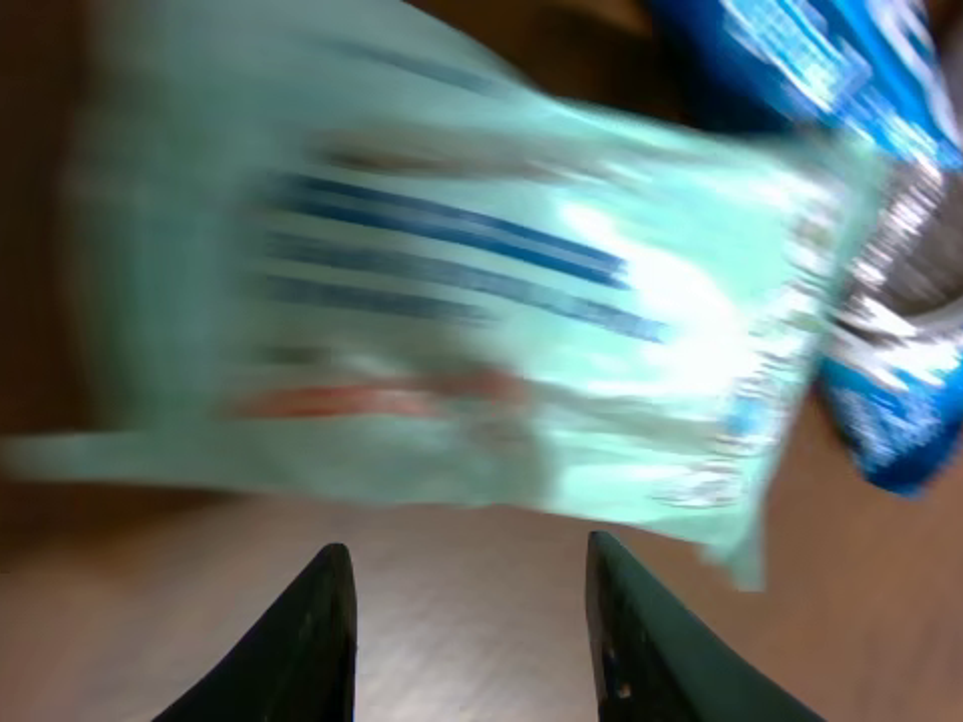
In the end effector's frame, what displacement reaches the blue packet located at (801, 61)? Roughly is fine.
Move the gripper 6 centimetres to the right, 7 centimetres up and 5 centimetres forward.
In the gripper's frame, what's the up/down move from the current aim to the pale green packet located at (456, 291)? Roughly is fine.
It's 4 centimetres up.
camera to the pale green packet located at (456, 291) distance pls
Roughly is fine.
I'd say 9 centimetres.
